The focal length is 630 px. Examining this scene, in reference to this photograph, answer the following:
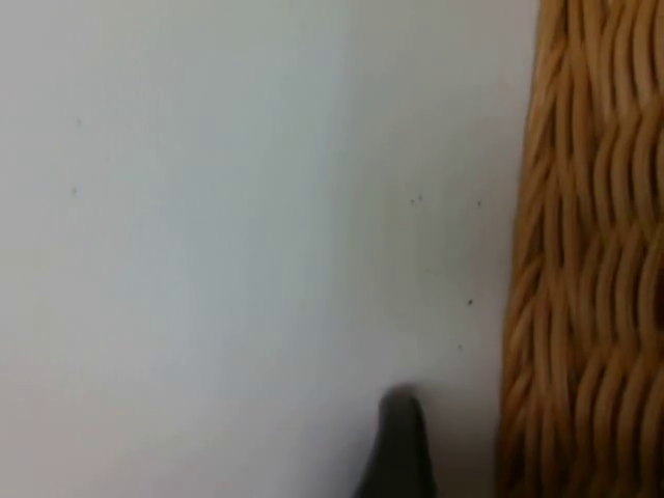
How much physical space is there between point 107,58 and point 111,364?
0.161ft

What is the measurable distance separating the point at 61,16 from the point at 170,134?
23mm

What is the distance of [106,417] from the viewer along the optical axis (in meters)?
0.104

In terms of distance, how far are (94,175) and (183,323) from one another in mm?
28

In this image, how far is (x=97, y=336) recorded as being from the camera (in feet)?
0.338

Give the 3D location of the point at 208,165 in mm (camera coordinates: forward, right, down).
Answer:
(111, -22, -17)

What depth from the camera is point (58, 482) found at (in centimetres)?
10.0

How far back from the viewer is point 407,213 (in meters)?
0.119

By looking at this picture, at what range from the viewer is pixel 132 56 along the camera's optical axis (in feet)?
0.338

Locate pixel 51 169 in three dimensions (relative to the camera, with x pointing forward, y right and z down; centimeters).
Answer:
(9.9, -4.4, -1.4)

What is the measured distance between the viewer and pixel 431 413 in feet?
0.394

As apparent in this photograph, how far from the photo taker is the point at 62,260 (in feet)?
0.329

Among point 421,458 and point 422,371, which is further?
point 422,371

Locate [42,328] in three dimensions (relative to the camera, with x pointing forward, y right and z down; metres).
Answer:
(0.099, -0.045, 0.010)

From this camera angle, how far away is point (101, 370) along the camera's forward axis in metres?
0.104

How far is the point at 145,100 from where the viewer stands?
4.11 inches

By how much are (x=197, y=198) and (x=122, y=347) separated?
28mm

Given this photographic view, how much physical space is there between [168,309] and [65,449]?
27mm
